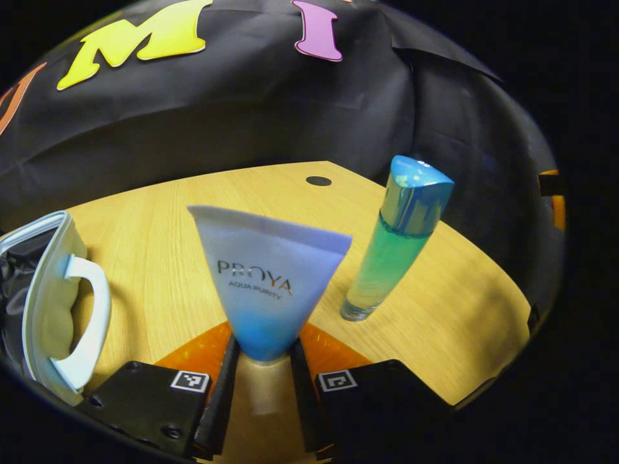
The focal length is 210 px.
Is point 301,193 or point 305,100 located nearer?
point 301,193

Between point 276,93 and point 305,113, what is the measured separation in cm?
9.5

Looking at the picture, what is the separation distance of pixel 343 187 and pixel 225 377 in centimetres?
38.8

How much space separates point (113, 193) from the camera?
0.953 ft

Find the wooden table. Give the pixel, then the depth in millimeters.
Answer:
(166, 219), 240 millimeters

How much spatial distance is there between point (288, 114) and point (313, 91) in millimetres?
105

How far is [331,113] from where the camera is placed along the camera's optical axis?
47.2 cm

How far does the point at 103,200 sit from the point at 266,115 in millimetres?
422

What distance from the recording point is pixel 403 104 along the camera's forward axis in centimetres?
51.2

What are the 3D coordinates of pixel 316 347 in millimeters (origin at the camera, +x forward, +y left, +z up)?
(101, -7, -74)

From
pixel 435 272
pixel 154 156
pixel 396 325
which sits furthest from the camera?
pixel 154 156

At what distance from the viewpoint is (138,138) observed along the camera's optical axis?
0.854 feet

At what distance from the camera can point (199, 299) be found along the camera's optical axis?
154mm

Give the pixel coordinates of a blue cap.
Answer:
(414, 200)

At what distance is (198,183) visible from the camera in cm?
34.8

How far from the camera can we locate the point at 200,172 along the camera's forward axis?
1.291ft

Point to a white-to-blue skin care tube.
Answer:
[266, 276]

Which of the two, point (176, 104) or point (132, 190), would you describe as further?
point (132, 190)

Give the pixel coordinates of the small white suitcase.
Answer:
[50, 296]

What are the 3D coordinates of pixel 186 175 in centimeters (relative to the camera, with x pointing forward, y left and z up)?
(37.7, 26.3, 14.5)

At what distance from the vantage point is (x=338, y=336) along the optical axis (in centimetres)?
15.0
